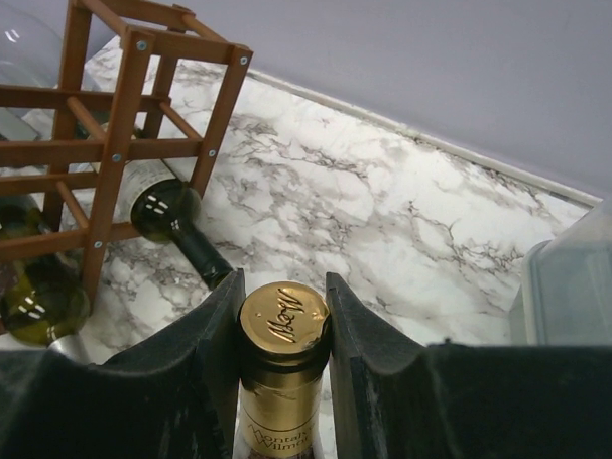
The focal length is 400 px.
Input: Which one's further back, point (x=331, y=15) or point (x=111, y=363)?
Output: point (x=331, y=15)
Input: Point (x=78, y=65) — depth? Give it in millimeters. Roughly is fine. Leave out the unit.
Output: 404
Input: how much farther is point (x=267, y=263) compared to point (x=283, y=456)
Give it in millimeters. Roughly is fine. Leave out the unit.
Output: 318
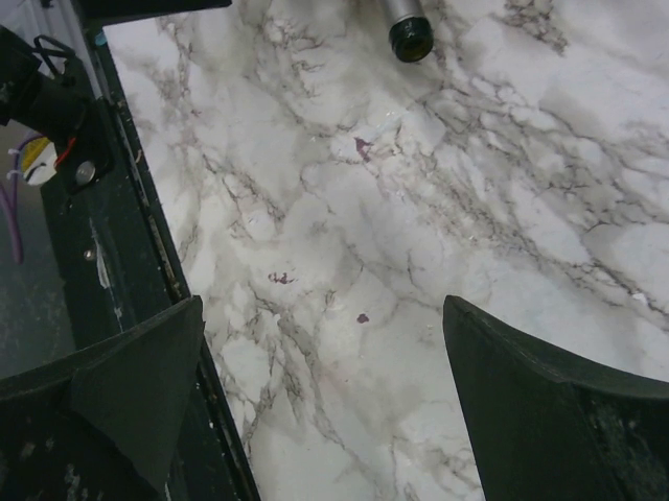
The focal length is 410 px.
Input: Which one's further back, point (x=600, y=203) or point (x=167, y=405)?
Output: point (x=600, y=203)
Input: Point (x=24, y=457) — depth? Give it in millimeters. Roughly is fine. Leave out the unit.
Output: 66
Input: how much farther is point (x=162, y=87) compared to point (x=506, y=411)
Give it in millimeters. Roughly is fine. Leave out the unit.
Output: 380
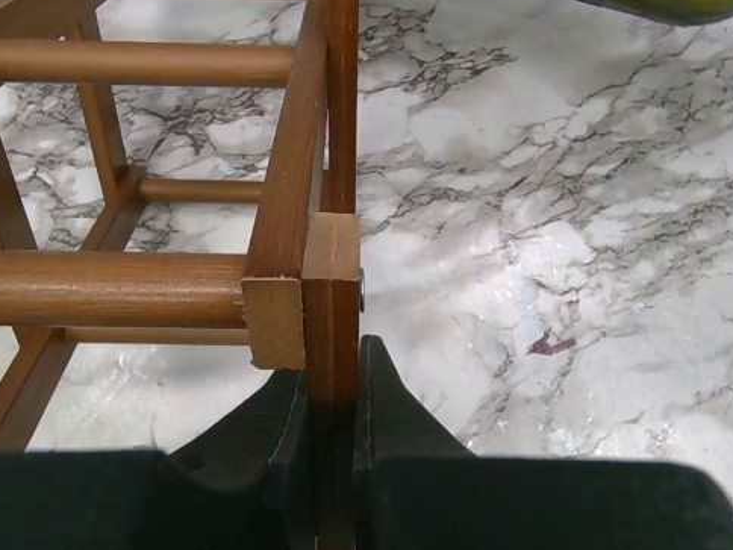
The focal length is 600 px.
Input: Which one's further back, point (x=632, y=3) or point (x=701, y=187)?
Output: point (x=701, y=187)
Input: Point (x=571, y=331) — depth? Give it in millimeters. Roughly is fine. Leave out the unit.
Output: 331
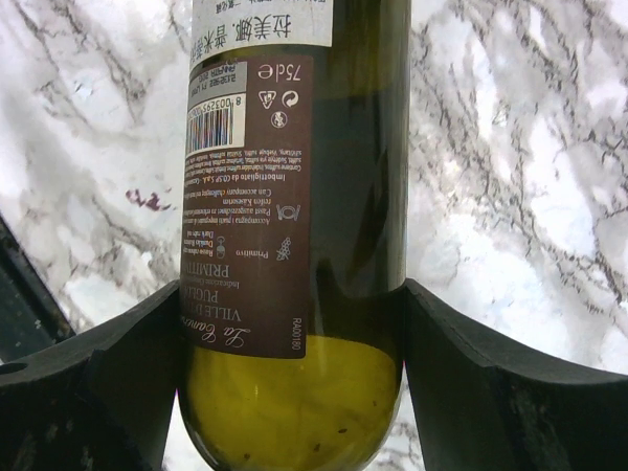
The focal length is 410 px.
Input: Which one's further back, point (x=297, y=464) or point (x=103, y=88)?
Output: point (x=103, y=88)
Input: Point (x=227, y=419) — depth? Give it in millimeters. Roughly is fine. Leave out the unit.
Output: 104
